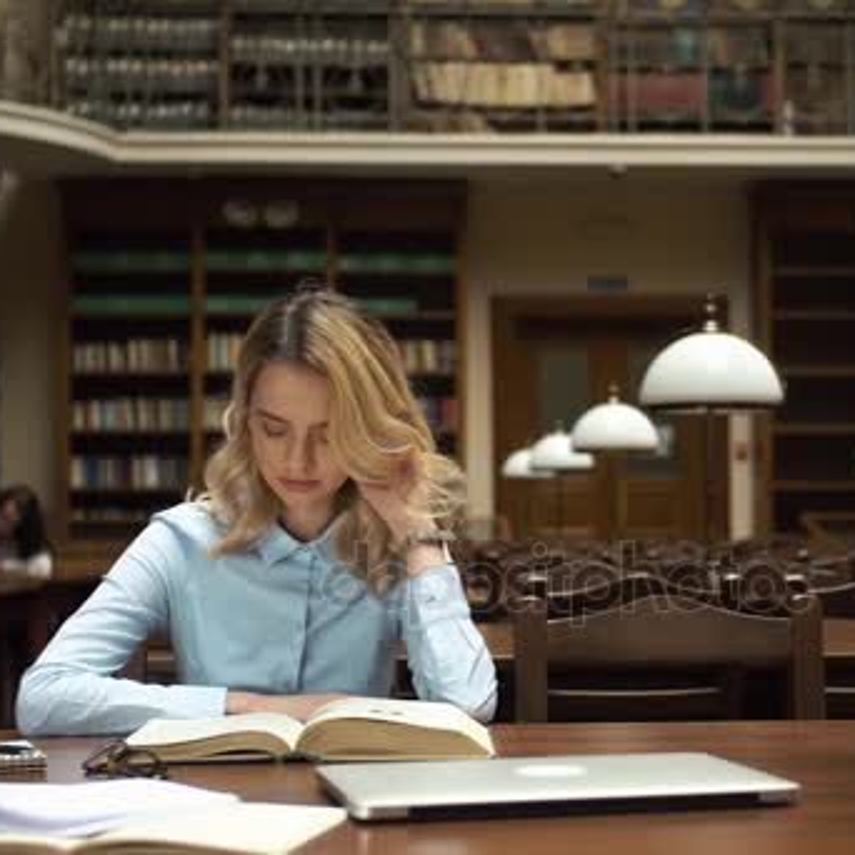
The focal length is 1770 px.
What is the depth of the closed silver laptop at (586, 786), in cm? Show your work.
Endpoints: (326, 792), (784, 777)
Real size: about 36.9 cm
Apparent size = sqrt((784 - 326)^2 + (792 - 777)^2) = 458 px
Distance = focal length * real size / apparent size = 1770 * 36.9 / 458 = 142.6 cm
